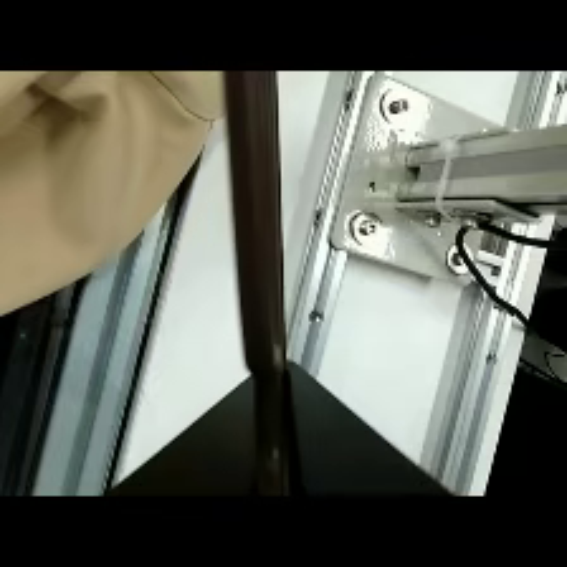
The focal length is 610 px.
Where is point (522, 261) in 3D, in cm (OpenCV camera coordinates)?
(17.0, -2.0, 39.9)

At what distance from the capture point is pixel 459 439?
0.398 m

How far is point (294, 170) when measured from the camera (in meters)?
0.345

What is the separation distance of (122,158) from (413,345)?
0.213 m

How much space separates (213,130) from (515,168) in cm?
15.3

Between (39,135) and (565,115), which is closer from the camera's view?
(39,135)

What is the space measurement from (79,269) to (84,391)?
0.066m

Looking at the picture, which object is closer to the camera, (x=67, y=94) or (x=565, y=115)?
(x=67, y=94)

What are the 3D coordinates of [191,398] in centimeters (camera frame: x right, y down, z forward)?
(-4.1, 5.9, 34.0)

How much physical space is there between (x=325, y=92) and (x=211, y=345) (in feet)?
0.516

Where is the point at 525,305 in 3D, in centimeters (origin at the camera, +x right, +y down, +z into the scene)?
(18.0, 0.8, 41.9)

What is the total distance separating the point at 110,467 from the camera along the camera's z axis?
331mm

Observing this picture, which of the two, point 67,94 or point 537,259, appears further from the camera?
point 537,259

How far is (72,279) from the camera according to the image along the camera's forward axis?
310 millimetres

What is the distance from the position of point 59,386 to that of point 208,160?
0.143 m

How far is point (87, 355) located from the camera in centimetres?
32.2

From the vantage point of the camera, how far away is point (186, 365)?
337 mm

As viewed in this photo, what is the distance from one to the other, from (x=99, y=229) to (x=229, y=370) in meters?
0.107

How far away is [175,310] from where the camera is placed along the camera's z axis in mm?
331

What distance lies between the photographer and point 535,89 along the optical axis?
0.394m

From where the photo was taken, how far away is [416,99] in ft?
1.137
